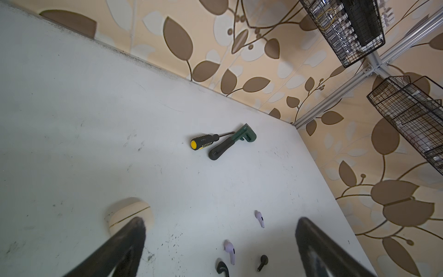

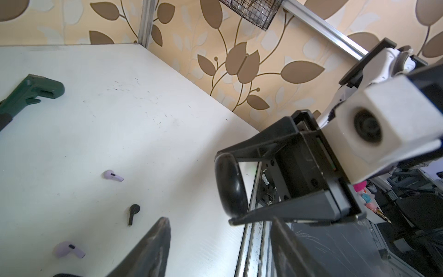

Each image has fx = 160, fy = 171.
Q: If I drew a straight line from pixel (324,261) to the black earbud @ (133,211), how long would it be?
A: ~47.5 cm
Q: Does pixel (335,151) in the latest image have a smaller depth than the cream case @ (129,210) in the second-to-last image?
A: yes
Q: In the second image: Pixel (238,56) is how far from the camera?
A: ~66.4 cm
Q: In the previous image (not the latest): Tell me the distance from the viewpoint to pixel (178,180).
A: ~30.8 cm
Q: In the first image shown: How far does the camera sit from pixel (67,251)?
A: ~18.0 cm
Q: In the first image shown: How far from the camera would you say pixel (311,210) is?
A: ~52.1 cm
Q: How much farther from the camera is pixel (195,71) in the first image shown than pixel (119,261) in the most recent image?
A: 31.1 cm
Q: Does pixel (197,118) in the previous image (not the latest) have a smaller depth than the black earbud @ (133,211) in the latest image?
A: no
